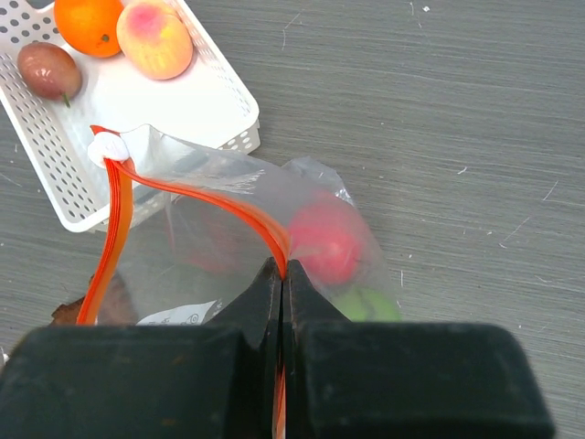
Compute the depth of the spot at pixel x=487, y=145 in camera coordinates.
0.394 m
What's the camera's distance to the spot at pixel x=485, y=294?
0.362 m
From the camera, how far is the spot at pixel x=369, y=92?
0.418 m
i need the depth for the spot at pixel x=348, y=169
0.400 m
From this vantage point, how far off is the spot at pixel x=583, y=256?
0.363 m
